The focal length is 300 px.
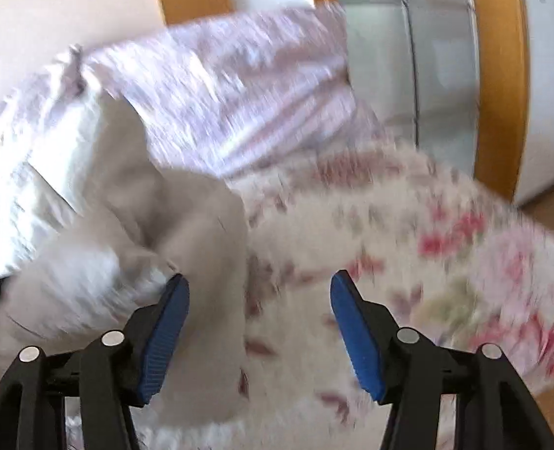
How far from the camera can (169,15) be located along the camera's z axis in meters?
0.515

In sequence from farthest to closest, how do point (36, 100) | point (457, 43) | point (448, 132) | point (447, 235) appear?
point (448, 132)
point (457, 43)
point (36, 100)
point (447, 235)

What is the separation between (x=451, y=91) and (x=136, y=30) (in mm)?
1294

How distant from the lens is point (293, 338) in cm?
24.6

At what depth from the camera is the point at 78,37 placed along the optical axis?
0.483 metres

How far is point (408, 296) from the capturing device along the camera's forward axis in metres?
0.258

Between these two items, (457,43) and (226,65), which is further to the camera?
(457,43)

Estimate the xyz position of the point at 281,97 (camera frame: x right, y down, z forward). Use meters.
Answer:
(0.010, -0.226, 0.506)

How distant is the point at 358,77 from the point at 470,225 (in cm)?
86.7

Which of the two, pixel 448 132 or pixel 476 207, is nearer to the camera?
pixel 476 207

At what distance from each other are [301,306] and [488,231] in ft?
0.788

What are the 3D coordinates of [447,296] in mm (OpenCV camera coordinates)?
(160, 69, 246)

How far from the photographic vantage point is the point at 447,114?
46.58 inches

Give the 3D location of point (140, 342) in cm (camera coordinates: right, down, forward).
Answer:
(-3.7, 3.3, 7.3)

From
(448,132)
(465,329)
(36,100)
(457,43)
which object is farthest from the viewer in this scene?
(448,132)

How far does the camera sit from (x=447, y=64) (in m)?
1.045

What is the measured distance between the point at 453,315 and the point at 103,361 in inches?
10.40

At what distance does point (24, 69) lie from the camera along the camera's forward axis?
471 millimetres

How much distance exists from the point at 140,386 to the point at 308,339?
0.200 meters

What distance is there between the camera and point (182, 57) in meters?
0.470

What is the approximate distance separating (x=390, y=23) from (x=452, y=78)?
42.9 centimetres

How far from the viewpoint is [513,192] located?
3.760 feet

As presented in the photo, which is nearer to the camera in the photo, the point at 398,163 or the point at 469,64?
the point at 398,163
